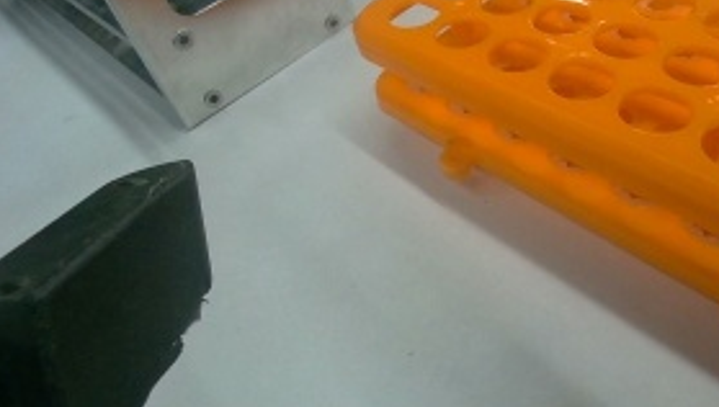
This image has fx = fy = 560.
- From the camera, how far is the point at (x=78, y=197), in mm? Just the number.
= 247
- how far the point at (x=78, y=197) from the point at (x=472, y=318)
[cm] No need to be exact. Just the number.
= 17
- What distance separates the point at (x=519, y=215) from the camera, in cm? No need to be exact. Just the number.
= 18
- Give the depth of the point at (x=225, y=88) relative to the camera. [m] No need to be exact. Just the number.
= 0.26
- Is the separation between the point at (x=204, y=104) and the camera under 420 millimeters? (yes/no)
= Yes
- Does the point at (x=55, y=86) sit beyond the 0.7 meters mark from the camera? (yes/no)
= No
